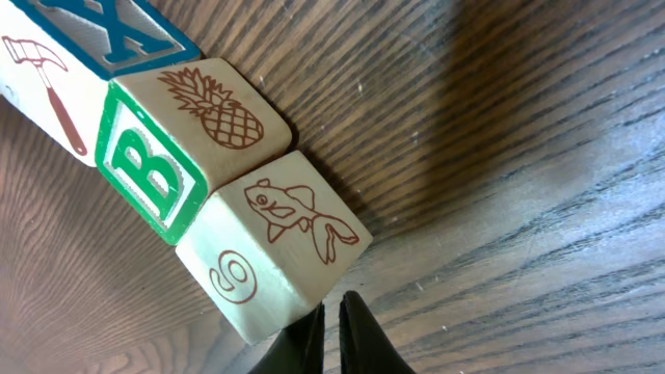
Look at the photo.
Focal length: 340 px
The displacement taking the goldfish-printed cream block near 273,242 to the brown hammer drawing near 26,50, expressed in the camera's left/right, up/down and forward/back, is 2 in to the left, 2 in up and 0 in forward.
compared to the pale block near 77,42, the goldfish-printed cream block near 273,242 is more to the right in this shot.
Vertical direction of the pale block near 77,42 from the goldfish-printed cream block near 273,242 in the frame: up
